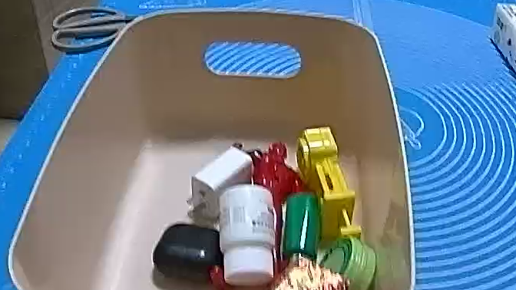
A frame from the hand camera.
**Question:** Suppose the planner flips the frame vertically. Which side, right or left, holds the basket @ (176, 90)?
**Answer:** Left.

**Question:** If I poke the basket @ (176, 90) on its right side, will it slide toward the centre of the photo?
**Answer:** No.

